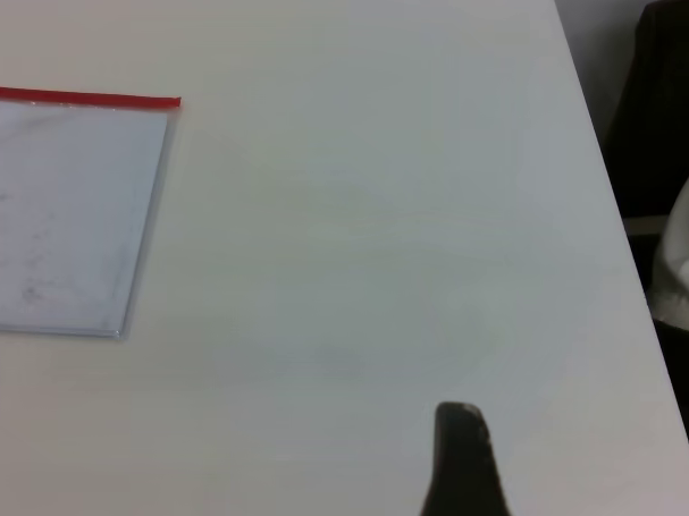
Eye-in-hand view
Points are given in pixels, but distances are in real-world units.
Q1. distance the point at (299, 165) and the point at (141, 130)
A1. 14.0 cm

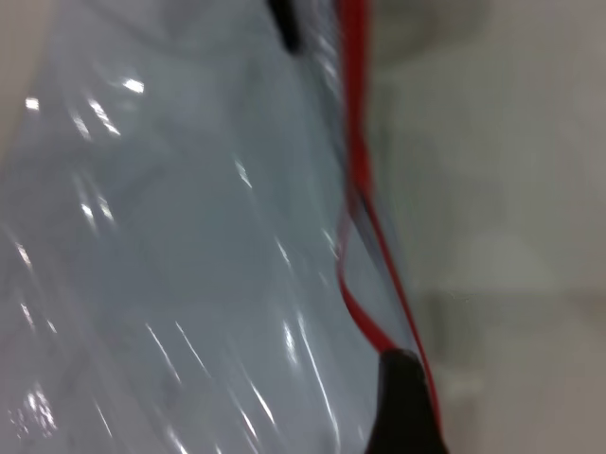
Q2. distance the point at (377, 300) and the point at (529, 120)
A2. 10.4 cm

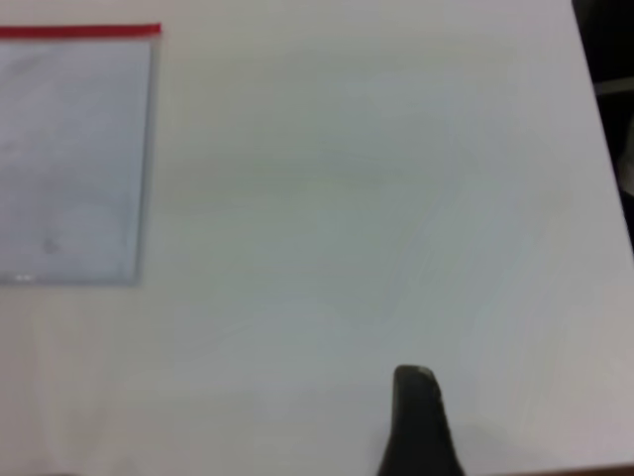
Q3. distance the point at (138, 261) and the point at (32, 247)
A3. 8.7 cm

